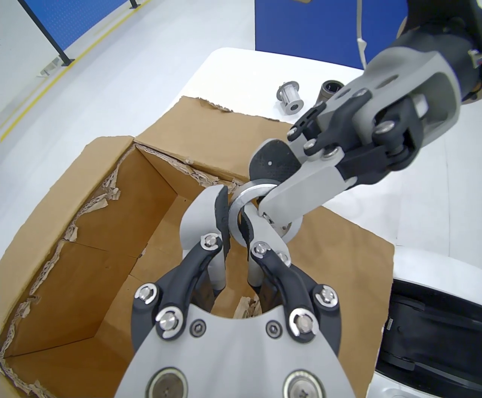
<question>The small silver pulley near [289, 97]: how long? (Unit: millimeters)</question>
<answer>77 millimeters.</answer>
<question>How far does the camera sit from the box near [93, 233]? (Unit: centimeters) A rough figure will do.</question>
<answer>23 centimeters.</answer>
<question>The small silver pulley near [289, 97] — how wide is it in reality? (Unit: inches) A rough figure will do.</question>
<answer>2 inches.</answer>
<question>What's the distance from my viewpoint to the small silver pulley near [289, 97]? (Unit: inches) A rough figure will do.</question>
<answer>16 inches.</answer>
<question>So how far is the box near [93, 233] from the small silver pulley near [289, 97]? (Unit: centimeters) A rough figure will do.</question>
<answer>47 centimeters.</answer>
